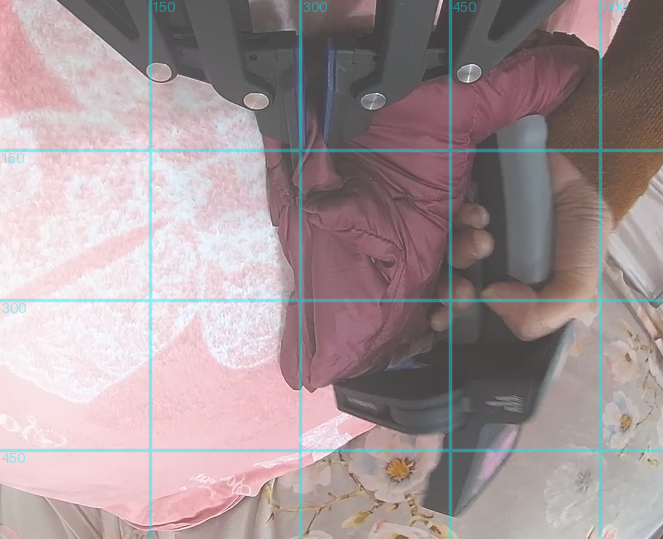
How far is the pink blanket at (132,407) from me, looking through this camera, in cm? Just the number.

18.1

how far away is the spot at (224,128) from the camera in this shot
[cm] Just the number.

10.2

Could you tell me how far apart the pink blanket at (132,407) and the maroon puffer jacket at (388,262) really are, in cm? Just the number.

20.8

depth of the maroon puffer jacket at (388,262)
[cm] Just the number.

13.4

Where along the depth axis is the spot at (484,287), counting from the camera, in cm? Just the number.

13.8

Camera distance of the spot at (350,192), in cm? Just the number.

11.6

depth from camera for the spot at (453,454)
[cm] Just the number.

13.1

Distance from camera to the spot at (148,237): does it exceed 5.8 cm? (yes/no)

yes

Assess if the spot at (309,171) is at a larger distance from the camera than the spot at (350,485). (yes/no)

no

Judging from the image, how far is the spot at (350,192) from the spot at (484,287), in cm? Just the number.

8.0

